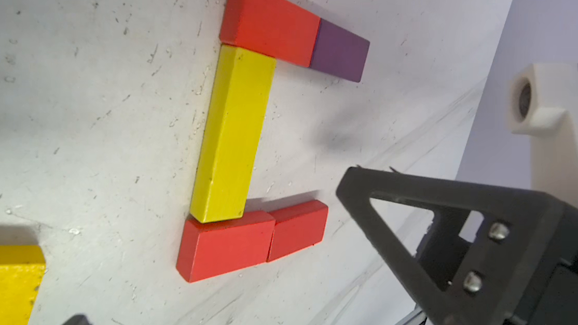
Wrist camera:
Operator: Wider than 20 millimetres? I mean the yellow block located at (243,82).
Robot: Yes
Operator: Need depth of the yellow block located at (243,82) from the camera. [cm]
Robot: 18.2 centimetres
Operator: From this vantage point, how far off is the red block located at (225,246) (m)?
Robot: 0.205 metres
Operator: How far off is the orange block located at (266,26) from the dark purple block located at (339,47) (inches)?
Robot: 2.6 inches
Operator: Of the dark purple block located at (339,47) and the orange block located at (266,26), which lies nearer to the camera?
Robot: The orange block
